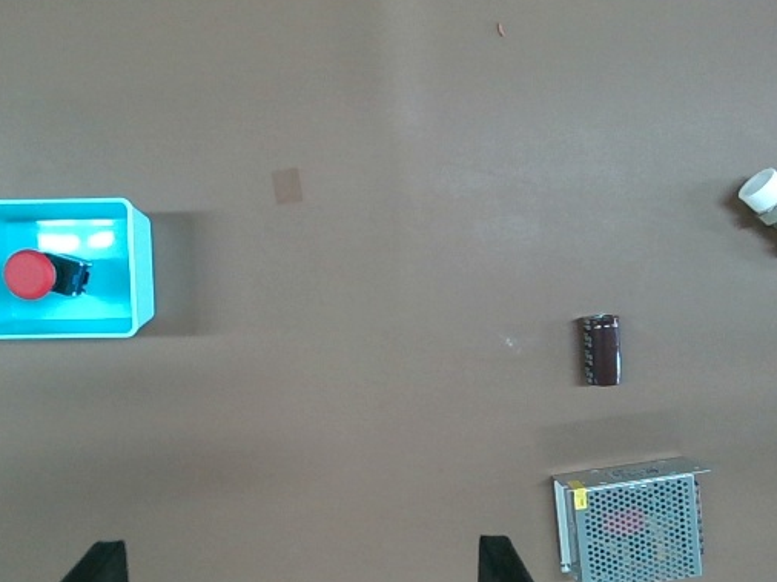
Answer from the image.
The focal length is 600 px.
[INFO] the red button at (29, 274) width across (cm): 4
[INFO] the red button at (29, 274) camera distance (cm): 45
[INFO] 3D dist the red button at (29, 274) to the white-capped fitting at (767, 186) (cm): 61
